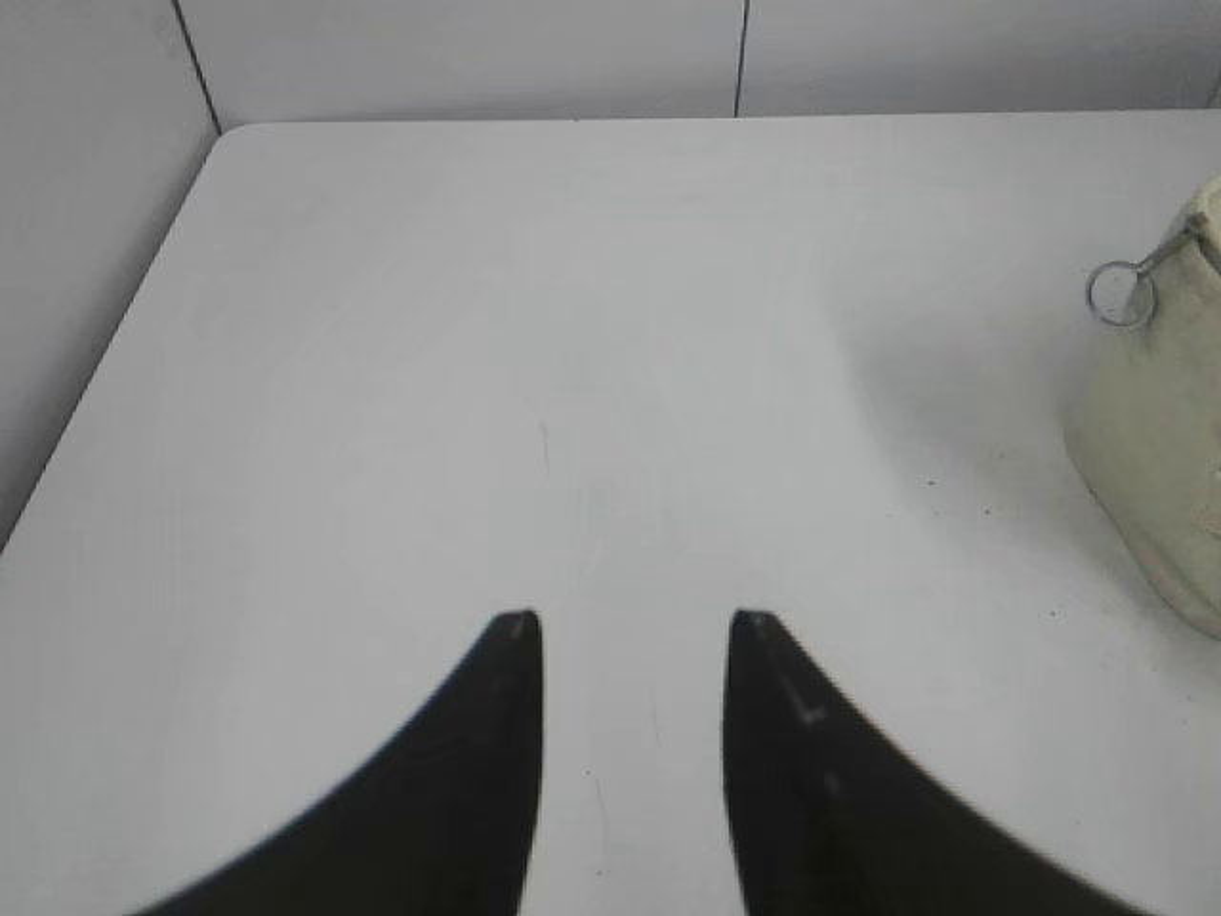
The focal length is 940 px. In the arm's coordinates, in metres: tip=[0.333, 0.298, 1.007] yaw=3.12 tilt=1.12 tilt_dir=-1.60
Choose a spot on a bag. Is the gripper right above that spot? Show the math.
Bag: pixel (1155, 439)
Going straight down, the gripper lands: below the picture
Error right in the picture ≈ 0.225 m
Error up in the picture ≈ 0.206 m
Picture right, in the arm's axes = (cos(yaw), sin(yaw)) = (cos(3.12), sin(3.12)) = (-1.000, 0.022)
Picture up, in the arm's axes = (-sin(yaw), cos(yaw)) = (-0.022, -1.000)
Move = error right × picture right + error up × picture up = 0.225 × (-1.000, 0.022) + 0.206 × (-0.022, -1.000) = (-0.230, -0.201) m
Target = tip + move = (0.333, 0.298) + (-0.230, -0.201) = (0.103, 0.097) m
Length of the move = √((-0.230)² + (-0.201)²) = 0.305 m
Lined up (within 0.02 m)? 0.305 ≥ 0.02, so no
